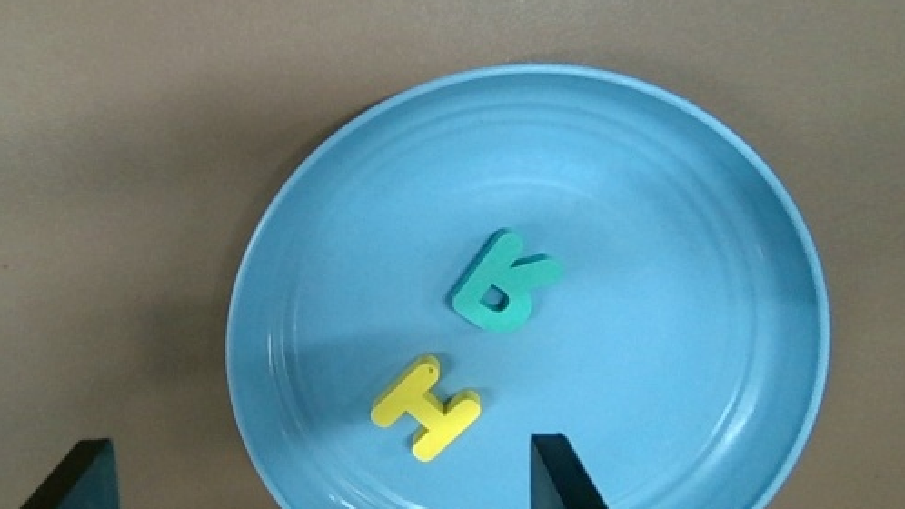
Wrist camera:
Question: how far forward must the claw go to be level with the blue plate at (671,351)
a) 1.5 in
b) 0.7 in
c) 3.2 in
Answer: c

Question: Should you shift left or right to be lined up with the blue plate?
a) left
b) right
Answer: b

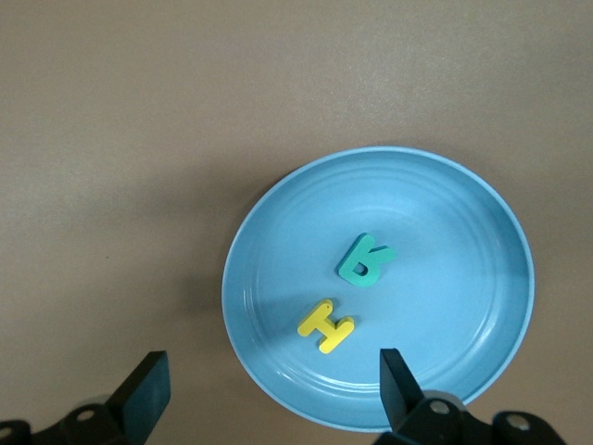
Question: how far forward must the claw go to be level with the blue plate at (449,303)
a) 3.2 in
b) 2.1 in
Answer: a

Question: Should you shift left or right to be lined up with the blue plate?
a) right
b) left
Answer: a

